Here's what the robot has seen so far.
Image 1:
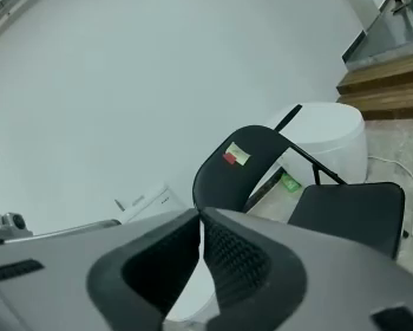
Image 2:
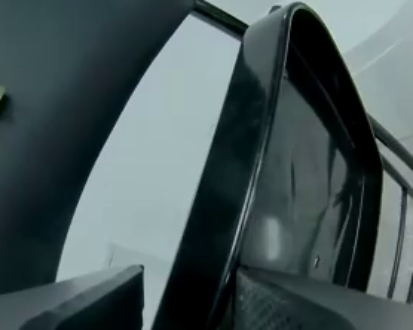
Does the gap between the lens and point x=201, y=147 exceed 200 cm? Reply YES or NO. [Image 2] NO.
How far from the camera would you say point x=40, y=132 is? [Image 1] I'd say 100.6 cm.
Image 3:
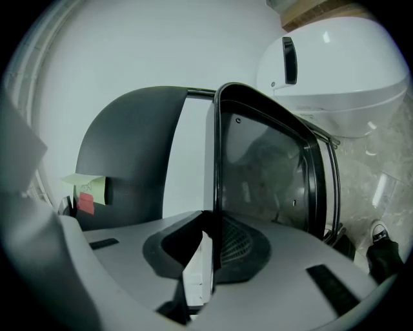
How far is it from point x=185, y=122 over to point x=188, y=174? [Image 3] My estimate is 27.2 cm.
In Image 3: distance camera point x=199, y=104 Estimated at 48.9 cm.
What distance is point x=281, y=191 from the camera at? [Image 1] About 145.7 cm from the camera.
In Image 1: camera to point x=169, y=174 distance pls It's 130.8 cm away.
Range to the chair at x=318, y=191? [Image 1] It's about 70.7 cm away.
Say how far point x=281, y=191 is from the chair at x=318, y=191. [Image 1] That's roughly 77.2 cm.
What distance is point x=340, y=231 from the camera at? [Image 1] The camera is 51.7 cm from point x=340, y=231.
